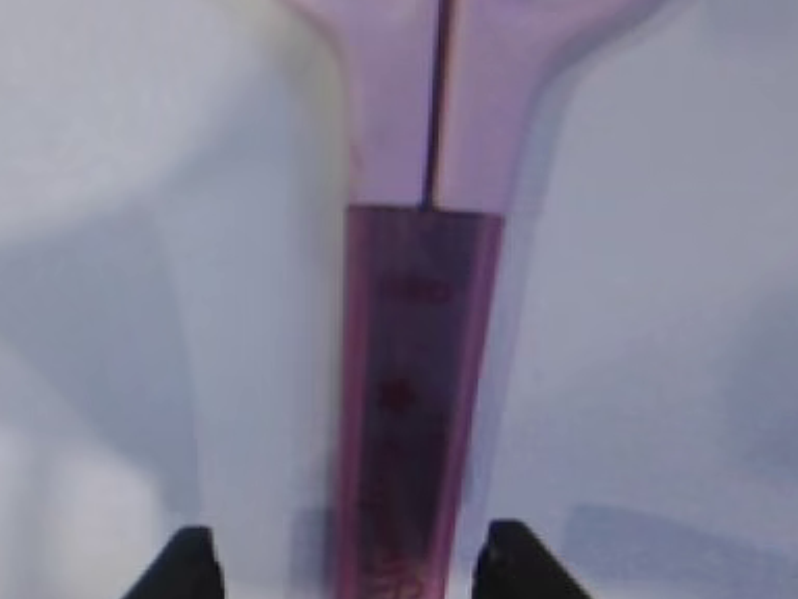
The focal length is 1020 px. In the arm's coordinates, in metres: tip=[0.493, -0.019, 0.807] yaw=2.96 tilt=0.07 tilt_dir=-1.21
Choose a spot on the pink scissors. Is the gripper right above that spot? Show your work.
Pink scissors: at (447, 50)
Going straight down, the gripper lands at: (345, 516)
Error right in the image ≈ 0.011 m
Error up in the image ≈ 0.056 m
Image right, in the arm's axes = (cos(yaw), sin(yaw)) = (cos(2.96), sin(2.96)) = (-0.984, 0.181)
Image up, in the arm's axes = (-sin(yaw), cos(yaw)) = (-0.181, -0.984)
Move = error right · image right + error up · image up = 0.011 · (-0.984, 0.181) + 0.056 · (-0.181, -0.984) = (-0.021, -0.053) m
Target = tip + move = (0.493, -0.019) + (-0.021, -0.053) = (0.472, -0.072) m
Distance to move = √((-0.021)² + (-0.053)²) = 0.057 m
Lined up (within 0.02 m)? 0.057 ≥ 0.02, so no
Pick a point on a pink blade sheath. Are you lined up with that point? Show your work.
Pink blade sheath: at (420, 265)
Going straight down, the gripper lands at: (345, 516)
Error right in the image ≈ 0.008 m
Error up in the image ≈ 0.032 m
Image right, in the arm's axes = (cos(yaw), sin(yaw)) = (cos(2.96), sin(2.96)) = (-0.984, 0.181)
Image up, in the arm's axes = (-sin(yaw), cos(yaw)) = (-0.181, -0.984)
Move = error right · image right + error up · image up = 0.008 · (-0.984, 0.181) + 0.032 · (-0.181, -0.984) = (-0.014, -0.030) m
Target = tip + move = (0.493, -0.019) + (-0.014, -0.030) = (0.479, -0.049) m
Distance to move = √((-0.014)² + (-0.030)²) = 0.033 m
Lined up (within 0.02 m)? 0.033 ≥ 0.02, so no
